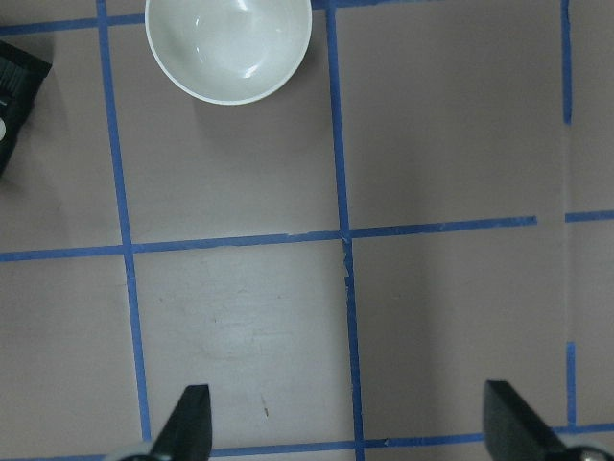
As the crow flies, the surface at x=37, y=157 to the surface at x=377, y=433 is 19.0 inches.
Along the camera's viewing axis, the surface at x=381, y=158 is 18.7 inches out.
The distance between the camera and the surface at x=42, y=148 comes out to 18.8 inches.
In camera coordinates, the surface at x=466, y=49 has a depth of 18.2 inches.
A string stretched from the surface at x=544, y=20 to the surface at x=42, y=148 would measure 21.5 inches.
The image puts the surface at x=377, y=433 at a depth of 19.9 inches.
